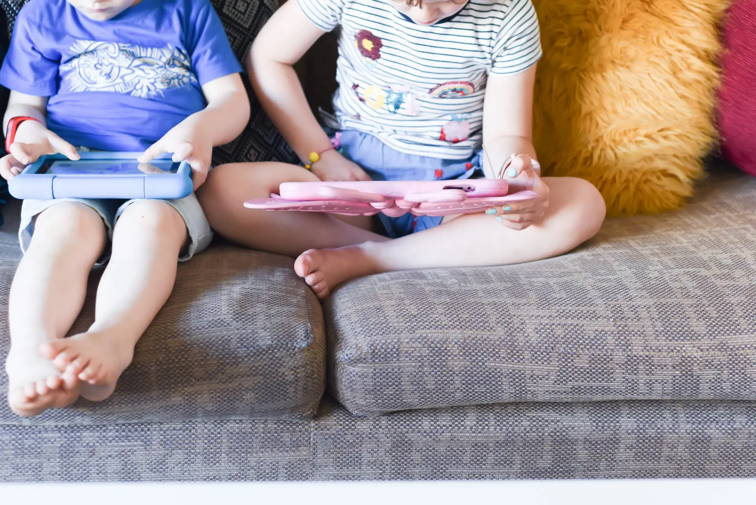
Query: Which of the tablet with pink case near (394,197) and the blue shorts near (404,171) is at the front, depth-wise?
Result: the tablet with pink case
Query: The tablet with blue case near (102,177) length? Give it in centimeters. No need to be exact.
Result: 19 cm
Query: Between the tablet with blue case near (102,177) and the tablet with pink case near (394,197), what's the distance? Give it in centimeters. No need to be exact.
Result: 31 cm
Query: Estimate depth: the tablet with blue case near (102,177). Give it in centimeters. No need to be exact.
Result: 105 cm
